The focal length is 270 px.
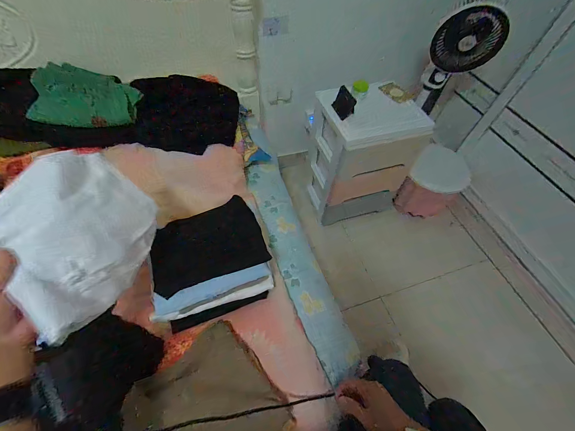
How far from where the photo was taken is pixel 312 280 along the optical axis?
682 mm

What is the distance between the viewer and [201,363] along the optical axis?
511 mm

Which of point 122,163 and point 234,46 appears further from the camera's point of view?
point 234,46

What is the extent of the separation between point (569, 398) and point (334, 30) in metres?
1.35

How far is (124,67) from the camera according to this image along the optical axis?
34.78 inches

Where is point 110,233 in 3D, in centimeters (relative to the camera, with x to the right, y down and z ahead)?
(-27.0, 2.8, 41.3)

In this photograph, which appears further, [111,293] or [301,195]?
[301,195]

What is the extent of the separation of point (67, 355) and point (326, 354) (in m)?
0.51

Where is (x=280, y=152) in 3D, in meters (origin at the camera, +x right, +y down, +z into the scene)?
(-0.031, -0.301, 1.296)

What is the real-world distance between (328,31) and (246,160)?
2.611 feet

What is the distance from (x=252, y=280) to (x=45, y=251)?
1.067ft

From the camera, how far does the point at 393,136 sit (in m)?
1.12

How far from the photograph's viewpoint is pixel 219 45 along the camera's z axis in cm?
92.2

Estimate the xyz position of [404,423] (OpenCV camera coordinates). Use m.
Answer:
(0.191, 0.339, 0.439)

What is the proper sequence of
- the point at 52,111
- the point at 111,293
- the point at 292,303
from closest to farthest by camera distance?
the point at 111,293 < the point at 292,303 < the point at 52,111

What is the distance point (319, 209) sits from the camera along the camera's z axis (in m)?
1.28

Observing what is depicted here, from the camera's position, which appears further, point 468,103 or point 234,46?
point 468,103

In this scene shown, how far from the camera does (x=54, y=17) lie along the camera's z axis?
0.75m

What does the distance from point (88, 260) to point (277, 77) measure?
1024 millimetres

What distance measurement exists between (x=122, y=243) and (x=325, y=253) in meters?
1.04

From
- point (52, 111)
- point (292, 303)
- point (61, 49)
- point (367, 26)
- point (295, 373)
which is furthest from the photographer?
point (367, 26)

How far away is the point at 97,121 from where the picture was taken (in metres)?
0.74

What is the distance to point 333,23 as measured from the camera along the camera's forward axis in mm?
1144
